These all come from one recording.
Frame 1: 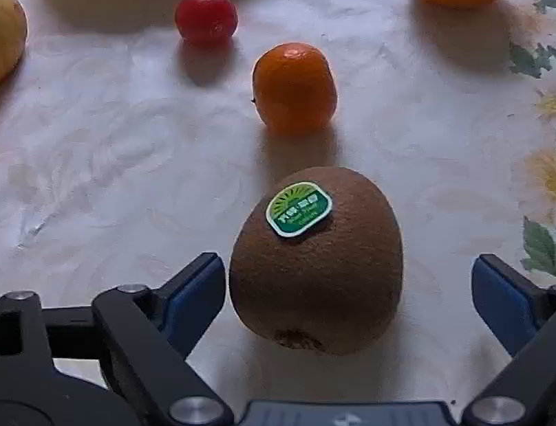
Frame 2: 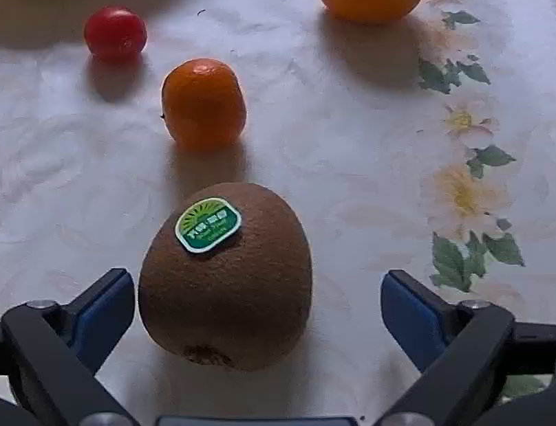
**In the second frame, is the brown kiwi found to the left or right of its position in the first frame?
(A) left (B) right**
(A)

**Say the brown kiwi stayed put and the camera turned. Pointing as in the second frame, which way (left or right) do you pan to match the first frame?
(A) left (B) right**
(A)

